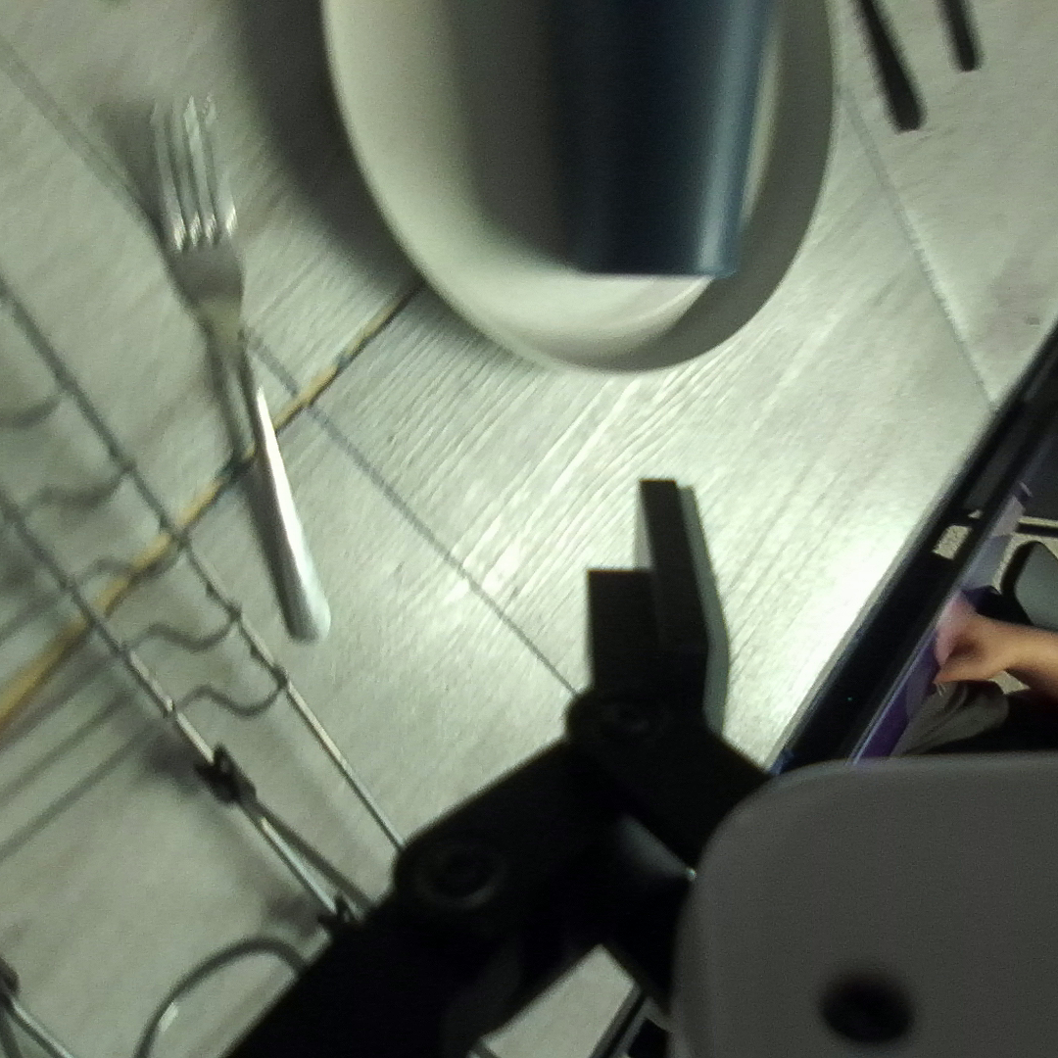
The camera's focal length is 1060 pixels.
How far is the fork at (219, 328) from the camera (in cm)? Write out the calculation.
True size ≈ 17.4 cm
Endpoints: (169, 111), (291, 636)
Apparent size = √((291 - 169)² + (636 - 111)²) = 539 px
Distance = focal length × true size / apparent size = 1060 × 17.4 / 539 = 34.2 cm
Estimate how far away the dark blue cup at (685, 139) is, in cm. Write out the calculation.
True size ≈ 7.2 cm
Endpoints: (555, 139), (756, 139)
Apparent size = 756 - 555 = 201 px
Distance = focal length × true size / apparent size = 1060 × 7.2 / 201 = 38.0 cm
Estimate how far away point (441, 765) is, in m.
0.413
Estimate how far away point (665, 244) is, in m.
0.379
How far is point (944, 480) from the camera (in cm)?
57.3
